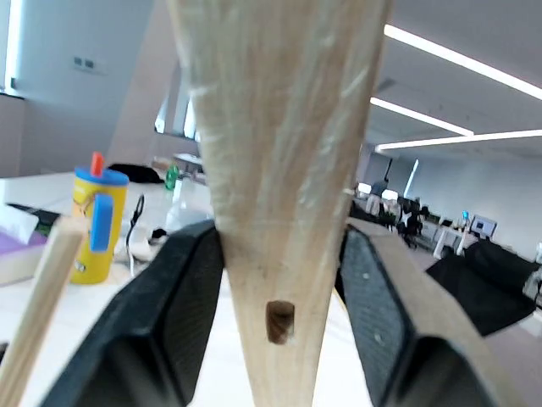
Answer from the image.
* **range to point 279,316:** 9.5 cm
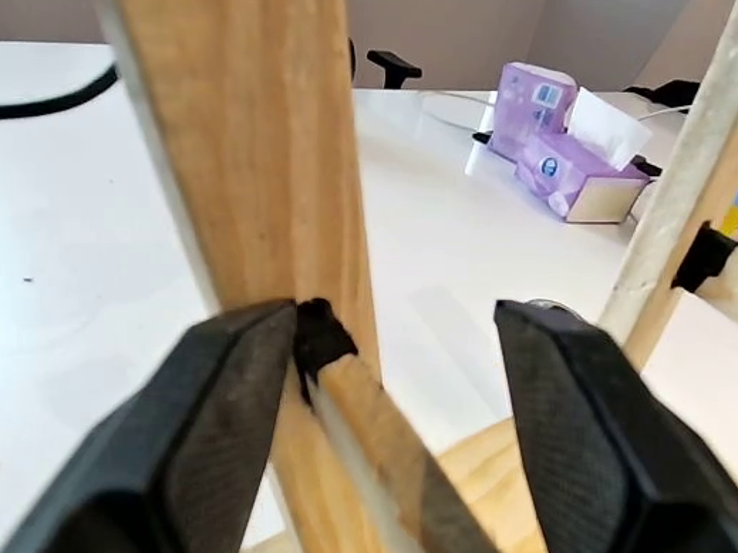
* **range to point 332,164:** 10.1 cm
